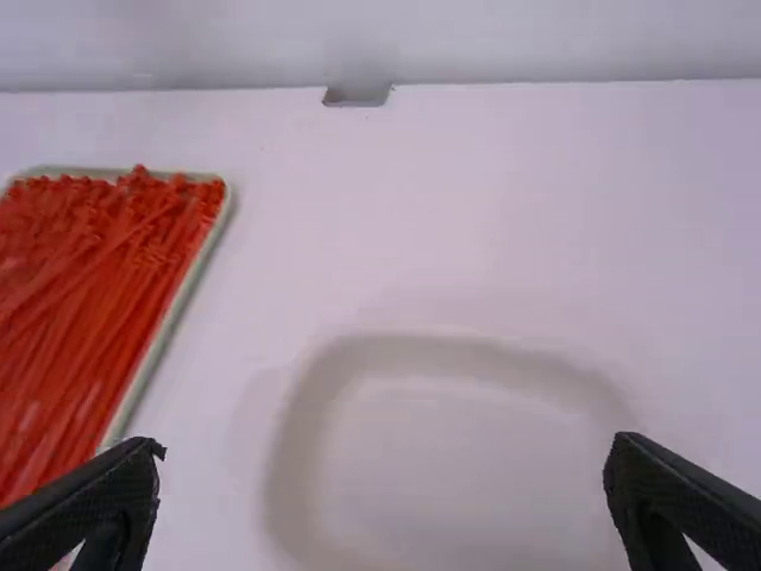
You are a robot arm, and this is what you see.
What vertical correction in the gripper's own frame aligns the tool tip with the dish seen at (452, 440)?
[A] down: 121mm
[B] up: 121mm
[A]
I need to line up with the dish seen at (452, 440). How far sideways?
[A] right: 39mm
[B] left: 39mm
[A]
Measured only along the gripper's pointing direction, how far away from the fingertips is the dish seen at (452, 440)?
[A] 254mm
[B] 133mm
[B]
